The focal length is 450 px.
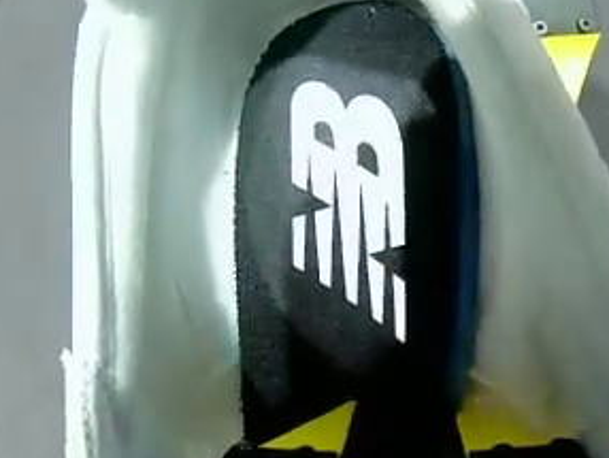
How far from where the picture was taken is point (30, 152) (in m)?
0.21

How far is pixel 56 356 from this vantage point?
7.56 inches

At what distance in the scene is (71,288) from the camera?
188 millimetres

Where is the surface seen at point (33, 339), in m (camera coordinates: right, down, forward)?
(-0.144, 0.054, 0.200)

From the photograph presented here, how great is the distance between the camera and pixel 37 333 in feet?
0.65

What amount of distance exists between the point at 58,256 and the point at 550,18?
0.21 meters

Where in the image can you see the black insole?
(354, 199)

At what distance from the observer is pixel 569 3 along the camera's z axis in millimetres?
79

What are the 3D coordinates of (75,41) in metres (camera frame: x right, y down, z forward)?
(-0.124, -0.095, 0.200)

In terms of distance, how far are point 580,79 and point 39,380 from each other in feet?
0.84

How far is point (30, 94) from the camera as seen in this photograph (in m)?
0.21

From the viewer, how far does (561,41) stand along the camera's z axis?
8.0 centimetres

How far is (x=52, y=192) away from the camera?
0.643 feet
